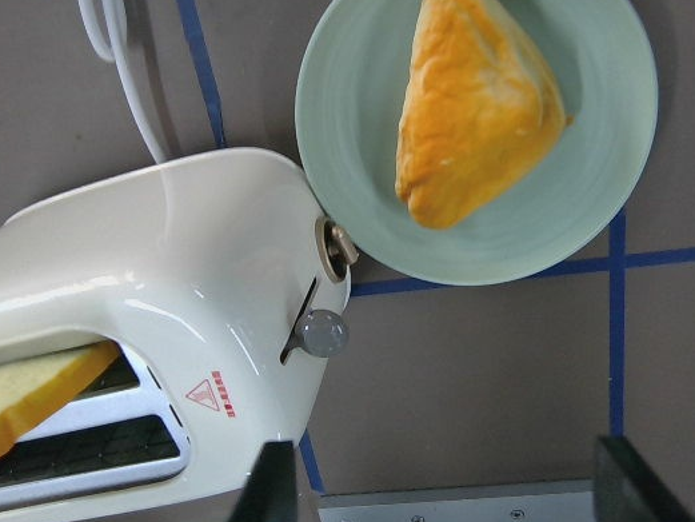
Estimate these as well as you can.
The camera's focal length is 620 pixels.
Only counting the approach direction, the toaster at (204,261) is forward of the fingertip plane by 4.2 in.
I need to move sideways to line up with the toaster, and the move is 3.7 in to the left.
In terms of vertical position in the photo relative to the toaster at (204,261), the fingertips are further down.
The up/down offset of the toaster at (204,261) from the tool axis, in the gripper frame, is 1.5 in up.
